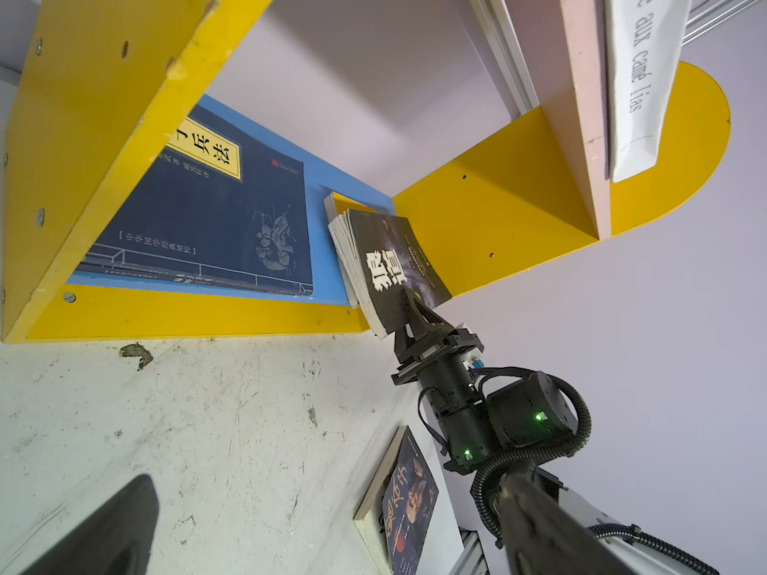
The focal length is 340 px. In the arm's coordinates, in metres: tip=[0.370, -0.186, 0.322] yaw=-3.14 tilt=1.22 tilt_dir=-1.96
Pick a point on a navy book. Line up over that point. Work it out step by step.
Navy book: at (211, 221)
Going straight down, the gripper lands at: (48, 528)
Error right in the picture ~ -0.004 m
Error up in the picture ~ 0.180 m
Picture right, in the arm's axes = (cos(yaw), sin(yaw)) = (cos(-3.14), sin(-3.14)) = (-1.000, -0.002)
Picture up, in the arm's axes = (-sin(yaw), cos(yaw)) = (0.002, -1.000)
Move = error right * picture right + error up * picture up = -0.004 * (-1.000, -0.002) + 0.180 * (0.002, -1.000) = (0.004, -0.180) m
New position = tip + move = (0.370, -0.186) + (0.004, -0.180) = (0.374, -0.366) m
Distance to move = sqrt(0.004**2 + (-0.180)**2) = 0.180 m
Already lined up (within 0.02 m)? 0.180 >= 0.02, so no
